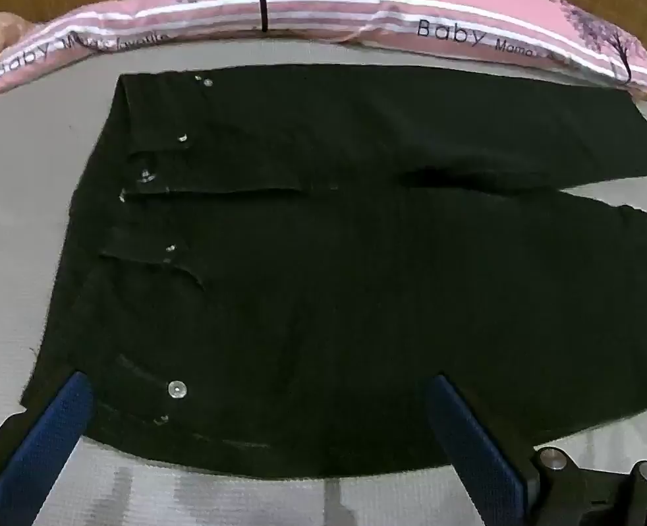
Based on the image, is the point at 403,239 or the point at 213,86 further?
the point at 213,86

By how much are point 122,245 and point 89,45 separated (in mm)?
365

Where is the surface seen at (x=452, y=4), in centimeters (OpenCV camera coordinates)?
(17.9, -32.3, 42.3)

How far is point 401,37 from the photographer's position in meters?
0.445

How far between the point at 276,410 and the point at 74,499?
0.418 ft

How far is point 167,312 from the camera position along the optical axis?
0.733 ft

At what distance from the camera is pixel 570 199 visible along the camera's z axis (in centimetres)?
33.3

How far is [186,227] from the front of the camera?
26.1 centimetres

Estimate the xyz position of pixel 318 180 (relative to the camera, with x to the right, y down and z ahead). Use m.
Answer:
(-0.003, -0.061, 0.297)

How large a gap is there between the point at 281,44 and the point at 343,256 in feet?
1.078

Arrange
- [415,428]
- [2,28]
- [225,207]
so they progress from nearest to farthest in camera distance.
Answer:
[415,428], [225,207], [2,28]

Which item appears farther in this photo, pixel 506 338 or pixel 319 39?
pixel 319 39

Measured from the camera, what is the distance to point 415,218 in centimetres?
29.0

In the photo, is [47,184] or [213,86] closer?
[47,184]

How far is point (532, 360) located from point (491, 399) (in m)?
0.044

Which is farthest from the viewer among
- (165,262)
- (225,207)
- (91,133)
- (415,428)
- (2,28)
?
(2,28)

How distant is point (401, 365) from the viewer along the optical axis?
0.227 meters

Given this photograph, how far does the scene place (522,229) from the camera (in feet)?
0.987

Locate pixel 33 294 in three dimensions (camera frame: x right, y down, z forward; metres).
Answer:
(-0.205, 0.025, 0.234)

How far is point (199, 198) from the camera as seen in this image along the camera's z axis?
0.279 meters

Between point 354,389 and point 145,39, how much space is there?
474 millimetres

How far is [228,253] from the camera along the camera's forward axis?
0.254 metres

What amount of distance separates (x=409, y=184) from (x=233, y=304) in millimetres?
165
